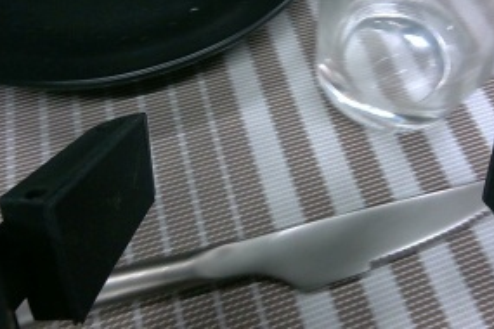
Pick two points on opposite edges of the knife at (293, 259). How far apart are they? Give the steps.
True size ~ 1.9 cm
Edge pixels: (286, 229), (300, 288)
Size in pixels = sqrt((300 - 286)**2 + (288 - 229)**2) = 61 px
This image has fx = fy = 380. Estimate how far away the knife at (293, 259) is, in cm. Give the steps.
Distance from the camera = focal length * true size / size in pixels = 380 * 1.9 / 61 = 11.8 cm
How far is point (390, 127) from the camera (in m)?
0.15
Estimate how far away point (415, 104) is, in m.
0.16
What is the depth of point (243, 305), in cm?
12.3
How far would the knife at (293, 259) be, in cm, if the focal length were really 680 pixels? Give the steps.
Distance from the camera = focal length * true size / size in pixels = 680 * 1.9 / 61 = 21.2 cm
